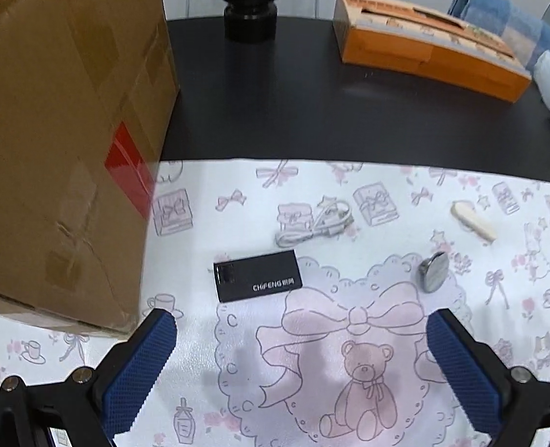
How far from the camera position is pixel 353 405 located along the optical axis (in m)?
0.193

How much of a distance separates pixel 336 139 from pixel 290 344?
0.204 meters

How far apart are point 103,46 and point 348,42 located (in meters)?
0.302

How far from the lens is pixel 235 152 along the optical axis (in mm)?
287

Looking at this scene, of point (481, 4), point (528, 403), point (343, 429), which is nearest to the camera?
point (528, 403)

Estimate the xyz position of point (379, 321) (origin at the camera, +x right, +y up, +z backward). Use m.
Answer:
(0.083, -0.079, -0.221)

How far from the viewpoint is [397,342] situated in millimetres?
214

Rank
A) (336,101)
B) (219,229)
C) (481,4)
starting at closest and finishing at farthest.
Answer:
(219,229) → (336,101) → (481,4)

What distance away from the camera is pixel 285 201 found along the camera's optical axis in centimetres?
26.5

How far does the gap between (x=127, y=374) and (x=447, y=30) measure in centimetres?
50.6

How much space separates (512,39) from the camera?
18.64 inches

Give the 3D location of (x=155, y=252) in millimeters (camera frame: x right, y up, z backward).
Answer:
(-102, -24, -241)

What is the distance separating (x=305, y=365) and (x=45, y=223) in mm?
194

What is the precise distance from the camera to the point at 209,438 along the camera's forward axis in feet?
0.588

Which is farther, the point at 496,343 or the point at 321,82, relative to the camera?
the point at 321,82

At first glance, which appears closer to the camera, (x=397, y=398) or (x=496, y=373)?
(x=496, y=373)

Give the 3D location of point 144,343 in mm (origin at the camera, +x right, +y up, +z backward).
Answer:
(-44, -40, -88)

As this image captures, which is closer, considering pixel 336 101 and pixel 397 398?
pixel 397 398

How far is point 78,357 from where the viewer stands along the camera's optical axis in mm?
197

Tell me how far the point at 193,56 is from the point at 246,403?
1.341ft

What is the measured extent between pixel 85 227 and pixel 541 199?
0.483 metres

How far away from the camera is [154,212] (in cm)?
25.7

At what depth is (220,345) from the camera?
0.695ft
